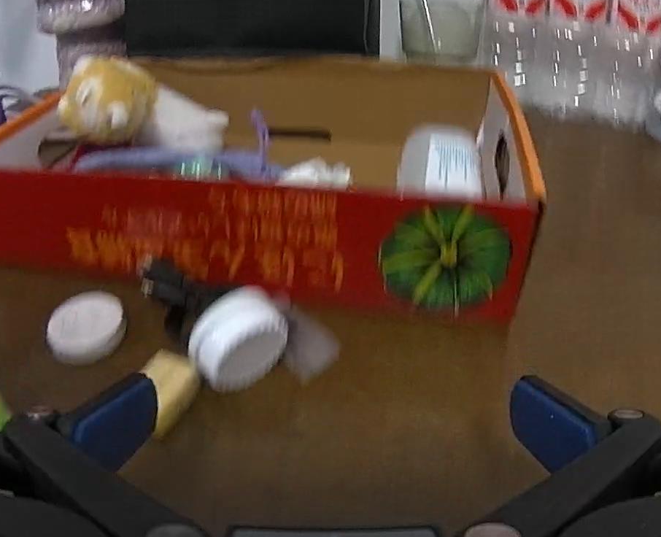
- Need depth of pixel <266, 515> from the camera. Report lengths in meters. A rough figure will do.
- around 0.18 m
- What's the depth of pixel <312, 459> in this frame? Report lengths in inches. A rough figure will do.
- around 8 in
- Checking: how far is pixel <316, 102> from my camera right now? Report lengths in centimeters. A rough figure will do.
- around 43 cm
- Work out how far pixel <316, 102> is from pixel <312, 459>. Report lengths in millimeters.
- around 314 mm
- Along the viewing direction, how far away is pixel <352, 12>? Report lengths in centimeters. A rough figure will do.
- around 44 cm
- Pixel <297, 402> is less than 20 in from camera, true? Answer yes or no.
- yes
